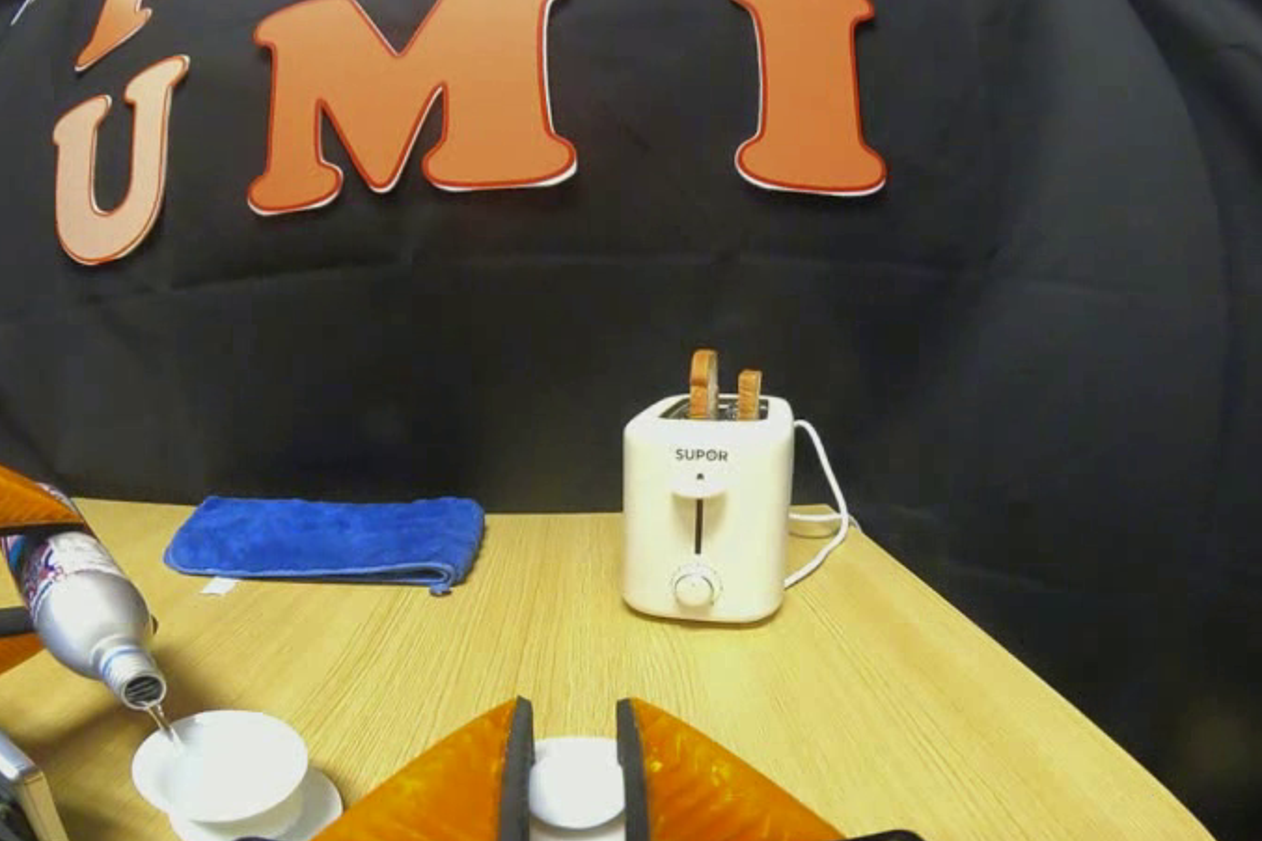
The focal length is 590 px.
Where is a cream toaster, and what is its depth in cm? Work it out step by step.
Pixel: (707, 508)
Edges: (622, 477), (791, 496)
Size in pixels = √((791 − 622)² + (496 − 477)²) = 170 px
True size ≈ 12.0 cm
Distance = focal length × true size ÷ size in pixels = 590 × 12.0 ÷ 170 = 41.6 cm
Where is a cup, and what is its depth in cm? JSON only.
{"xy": [226, 765], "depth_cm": 18.2}
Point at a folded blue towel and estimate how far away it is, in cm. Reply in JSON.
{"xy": [323, 541], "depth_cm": 57.0}
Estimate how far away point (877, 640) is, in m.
0.35
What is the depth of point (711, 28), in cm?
44.3
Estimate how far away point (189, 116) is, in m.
0.52
